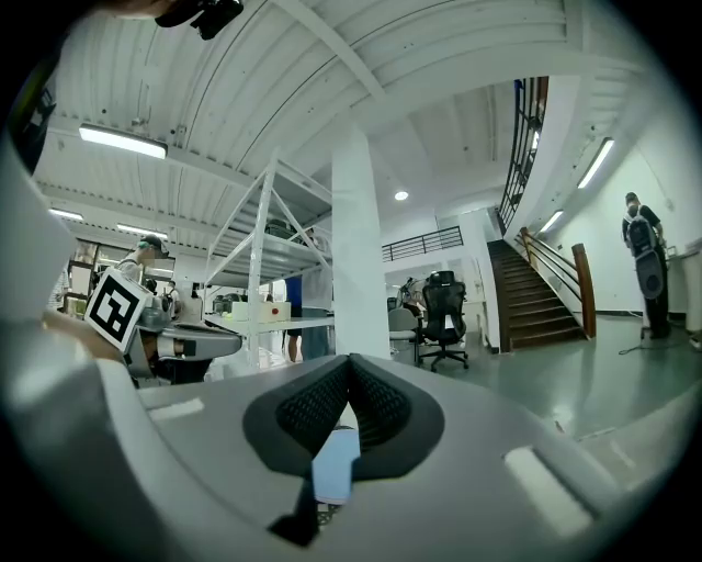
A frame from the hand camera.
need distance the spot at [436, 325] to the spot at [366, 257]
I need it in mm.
1396
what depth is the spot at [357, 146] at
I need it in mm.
1127
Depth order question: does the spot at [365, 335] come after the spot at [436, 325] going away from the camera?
no
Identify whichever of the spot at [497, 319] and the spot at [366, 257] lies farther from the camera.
spot at [497, 319]
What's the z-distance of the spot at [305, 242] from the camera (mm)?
927
